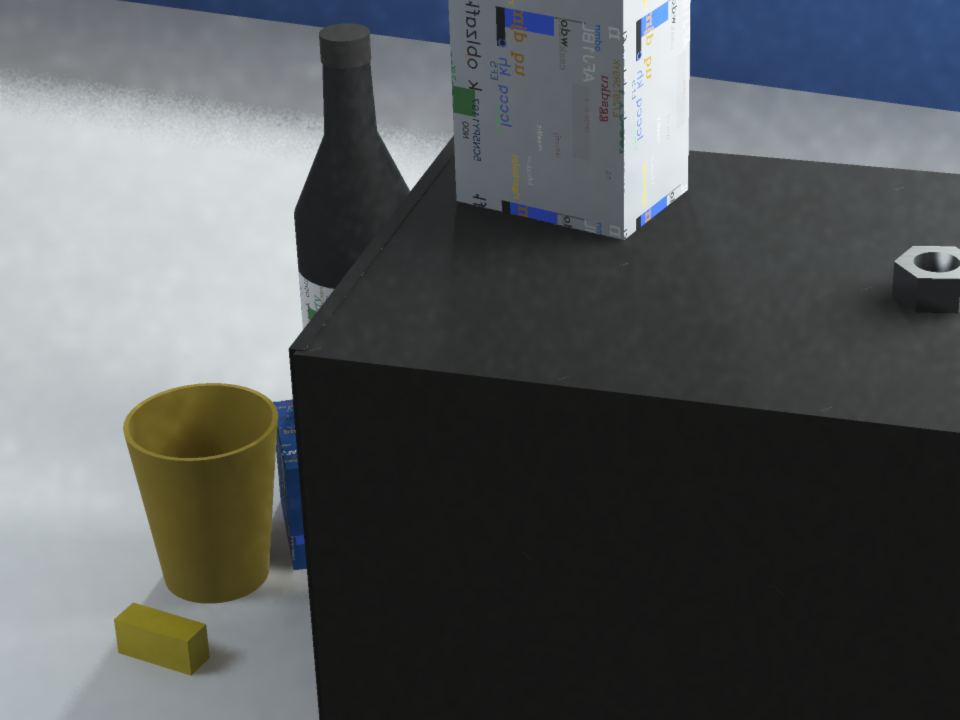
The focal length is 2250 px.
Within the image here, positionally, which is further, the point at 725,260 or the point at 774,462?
the point at 725,260

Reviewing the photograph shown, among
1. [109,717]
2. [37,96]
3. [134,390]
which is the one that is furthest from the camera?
[37,96]

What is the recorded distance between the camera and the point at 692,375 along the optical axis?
0.94 metres

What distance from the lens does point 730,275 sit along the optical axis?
1023 mm

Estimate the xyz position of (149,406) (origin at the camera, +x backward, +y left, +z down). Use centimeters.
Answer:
(-134.0, 19.7, 2.8)

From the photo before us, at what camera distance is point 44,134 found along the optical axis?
1.99 metres

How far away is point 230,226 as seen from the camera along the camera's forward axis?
1.80 metres

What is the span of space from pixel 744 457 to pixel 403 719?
22.8 cm

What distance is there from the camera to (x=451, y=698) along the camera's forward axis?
1.03m

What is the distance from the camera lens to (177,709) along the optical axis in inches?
49.26

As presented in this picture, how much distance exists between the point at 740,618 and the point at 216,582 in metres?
0.45

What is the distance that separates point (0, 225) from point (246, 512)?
601mm

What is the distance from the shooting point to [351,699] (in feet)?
3.46

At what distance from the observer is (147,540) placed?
1403 millimetres

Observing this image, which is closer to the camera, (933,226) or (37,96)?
(933,226)

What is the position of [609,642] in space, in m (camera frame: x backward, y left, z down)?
(-0.994, -0.057, 0.125)
